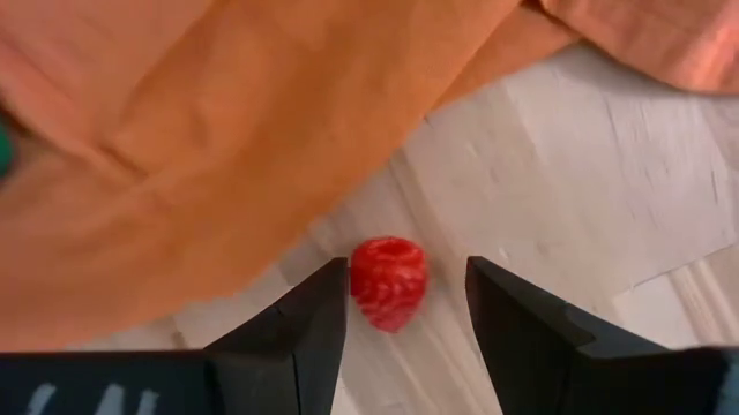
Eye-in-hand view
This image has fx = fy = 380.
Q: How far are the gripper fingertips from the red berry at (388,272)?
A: 12 millimeters
